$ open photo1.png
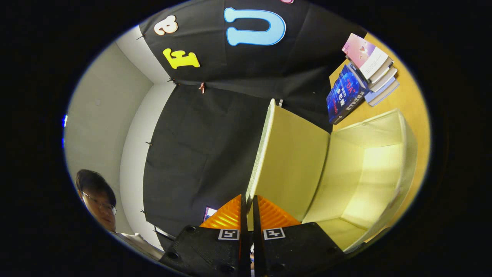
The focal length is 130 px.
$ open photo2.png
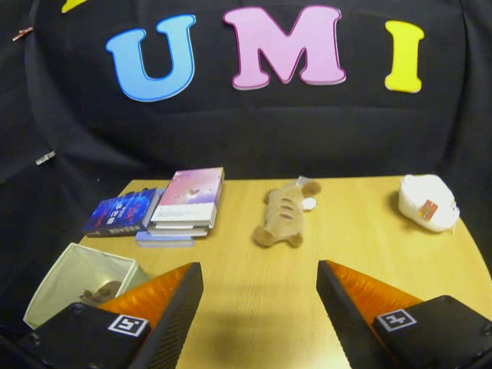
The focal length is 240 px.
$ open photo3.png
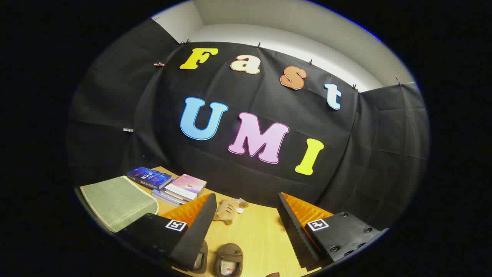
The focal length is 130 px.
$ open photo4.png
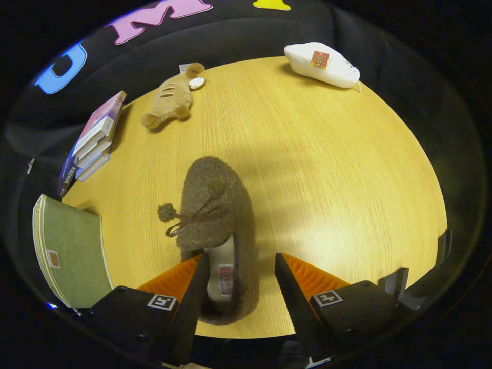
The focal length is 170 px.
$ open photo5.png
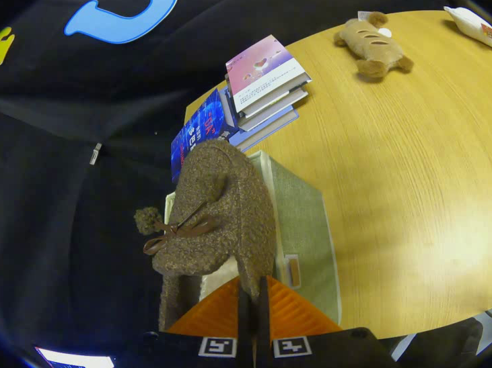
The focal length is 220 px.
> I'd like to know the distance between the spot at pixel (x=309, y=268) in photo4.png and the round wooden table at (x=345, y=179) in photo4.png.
It's about 15.9 cm.
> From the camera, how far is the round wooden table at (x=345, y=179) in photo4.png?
20.8 cm from the camera.
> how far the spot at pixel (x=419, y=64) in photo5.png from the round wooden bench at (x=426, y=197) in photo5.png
About 31.4 cm apart.
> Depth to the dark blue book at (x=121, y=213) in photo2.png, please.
It's 63.8 cm away.
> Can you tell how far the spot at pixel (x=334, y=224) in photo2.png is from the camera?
55.3 cm or so.
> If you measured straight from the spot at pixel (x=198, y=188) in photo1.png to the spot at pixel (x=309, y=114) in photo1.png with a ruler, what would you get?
Roughly 106.8 cm in a straight line.
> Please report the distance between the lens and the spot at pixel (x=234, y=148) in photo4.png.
Somewhere near 26.8 cm.
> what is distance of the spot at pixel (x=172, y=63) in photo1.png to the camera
Approximately 74.5 cm.
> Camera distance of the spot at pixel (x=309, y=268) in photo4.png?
Roughly 10.7 cm.
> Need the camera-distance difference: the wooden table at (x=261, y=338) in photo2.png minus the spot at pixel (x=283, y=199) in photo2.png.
About -25.5 cm.
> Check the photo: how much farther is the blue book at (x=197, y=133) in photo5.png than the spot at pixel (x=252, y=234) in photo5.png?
The blue book at (x=197, y=133) in photo5.png sits 40.6 cm further back.
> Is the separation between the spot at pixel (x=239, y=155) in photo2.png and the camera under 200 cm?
yes
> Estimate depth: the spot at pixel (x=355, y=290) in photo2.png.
It's about 10.3 cm away.
